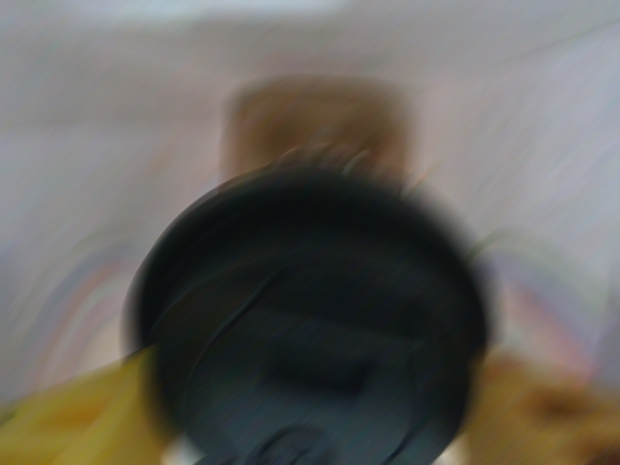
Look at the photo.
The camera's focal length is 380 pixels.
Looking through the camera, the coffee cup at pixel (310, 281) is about 0.066 m away.
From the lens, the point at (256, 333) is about 0.069 m away.
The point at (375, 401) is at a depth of 0.074 m.
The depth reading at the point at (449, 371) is 0.071 m.
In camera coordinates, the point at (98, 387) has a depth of 0.075 m.
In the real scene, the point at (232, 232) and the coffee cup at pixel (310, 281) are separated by 0.019 m, point to point.
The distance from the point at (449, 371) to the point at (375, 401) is 0.015 m.
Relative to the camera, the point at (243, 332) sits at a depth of 0.069 m.
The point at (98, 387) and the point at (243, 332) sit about 0.033 m from each other.
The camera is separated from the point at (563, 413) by 0.071 m.
